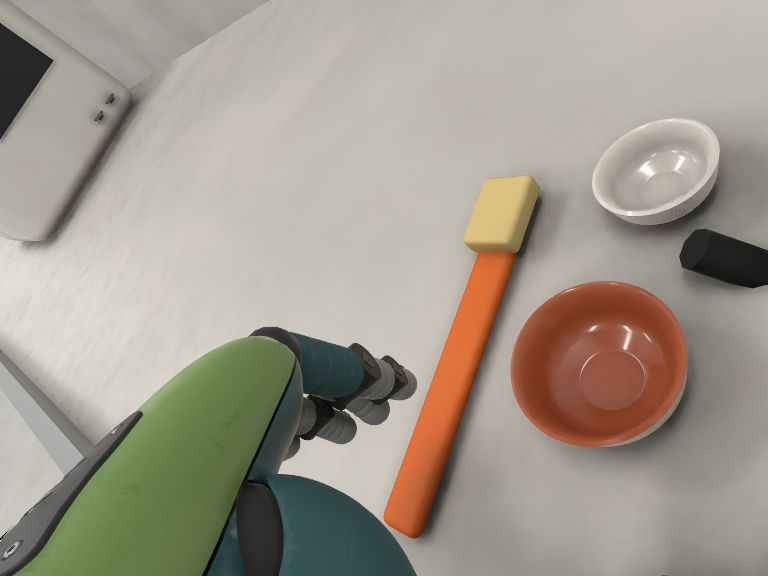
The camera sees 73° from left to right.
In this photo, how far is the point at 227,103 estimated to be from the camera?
3.172 feet

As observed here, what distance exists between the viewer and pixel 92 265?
3.478 ft

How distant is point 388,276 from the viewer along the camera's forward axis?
1.461ft

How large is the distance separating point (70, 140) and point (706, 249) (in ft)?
5.192

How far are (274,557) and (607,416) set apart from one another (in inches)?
8.88

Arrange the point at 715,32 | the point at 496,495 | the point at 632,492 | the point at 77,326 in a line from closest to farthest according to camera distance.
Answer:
1. the point at 632,492
2. the point at 496,495
3. the point at 715,32
4. the point at 77,326

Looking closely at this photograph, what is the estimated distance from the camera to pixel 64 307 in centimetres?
105.3

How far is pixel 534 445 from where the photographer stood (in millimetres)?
296

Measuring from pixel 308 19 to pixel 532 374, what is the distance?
0.810m

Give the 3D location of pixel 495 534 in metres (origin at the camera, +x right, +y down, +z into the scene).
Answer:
(0.061, 0.136, 0.287)

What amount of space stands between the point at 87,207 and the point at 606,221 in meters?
1.361

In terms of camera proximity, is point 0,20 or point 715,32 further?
point 0,20

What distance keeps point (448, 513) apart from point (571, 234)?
0.633 feet

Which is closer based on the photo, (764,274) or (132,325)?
(764,274)

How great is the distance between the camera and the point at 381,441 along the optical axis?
369 millimetres

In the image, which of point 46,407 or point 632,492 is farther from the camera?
point 46,407

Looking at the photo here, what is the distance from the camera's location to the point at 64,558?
0.071 m

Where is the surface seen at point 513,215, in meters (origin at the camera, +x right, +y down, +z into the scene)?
(0.087, -0.049, 0.350)

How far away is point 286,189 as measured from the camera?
64.7 cm

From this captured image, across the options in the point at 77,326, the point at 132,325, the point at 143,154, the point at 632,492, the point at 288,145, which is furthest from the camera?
the point at 143,154

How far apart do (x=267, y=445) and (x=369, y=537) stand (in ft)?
0.087

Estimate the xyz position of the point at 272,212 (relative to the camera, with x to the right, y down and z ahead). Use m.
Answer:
(-0.137, -0.093, 0.643)

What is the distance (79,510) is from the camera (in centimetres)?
7.9
